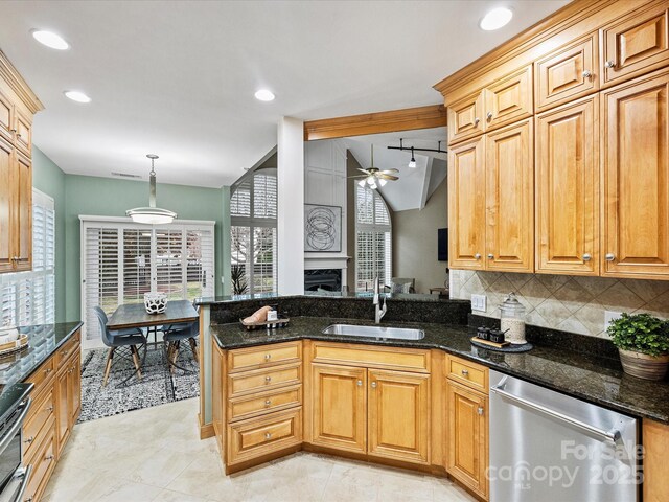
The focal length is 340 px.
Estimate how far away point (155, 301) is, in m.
4.094
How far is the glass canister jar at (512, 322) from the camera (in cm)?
215.2
